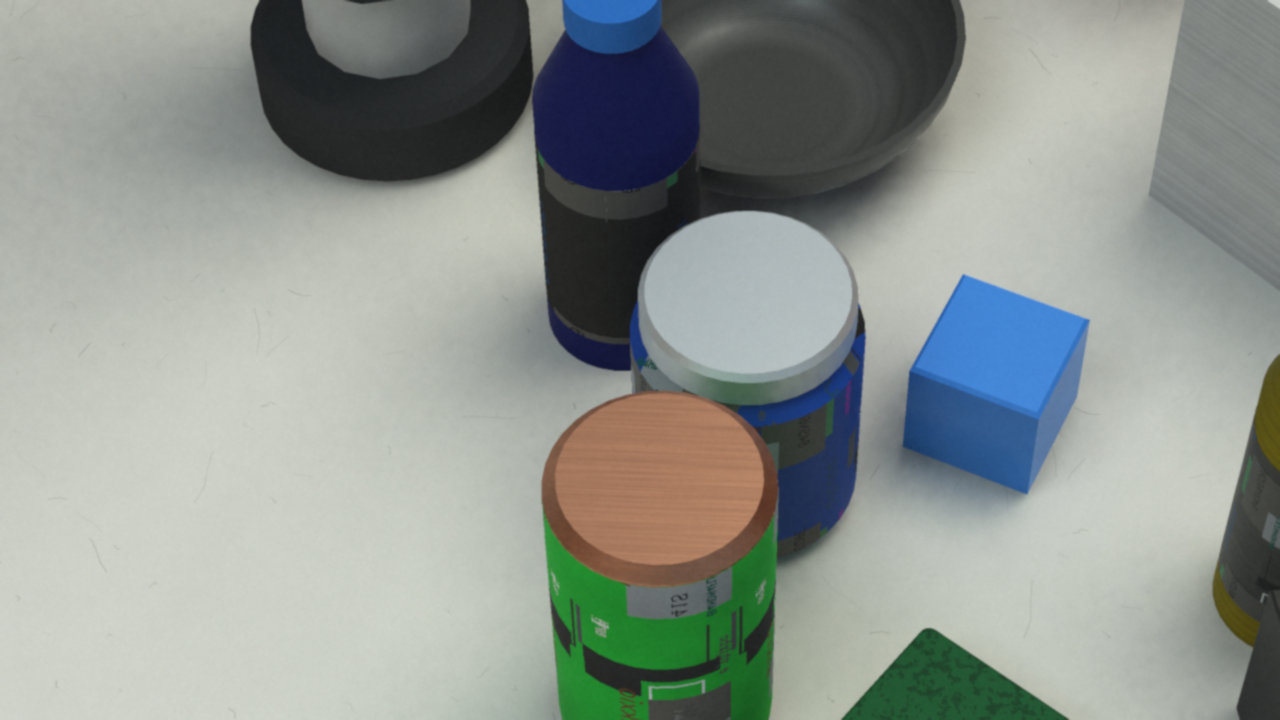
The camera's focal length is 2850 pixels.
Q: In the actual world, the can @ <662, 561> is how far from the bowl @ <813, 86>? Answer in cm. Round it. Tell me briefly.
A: The distance from the can @ <662, 561> to the bowl @ <813, 86> is 31 cm.
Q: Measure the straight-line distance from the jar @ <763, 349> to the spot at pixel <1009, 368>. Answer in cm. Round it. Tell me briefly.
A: The distance from the jar @ <763, 349> to the spot at pixel <1009, 368> is 10 cm.
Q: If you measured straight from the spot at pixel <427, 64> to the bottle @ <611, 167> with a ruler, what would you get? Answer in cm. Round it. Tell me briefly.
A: The real-world distance between the spot at pixel <427, 64> and the bottle @ <611, 167> is approximately 14 cm.
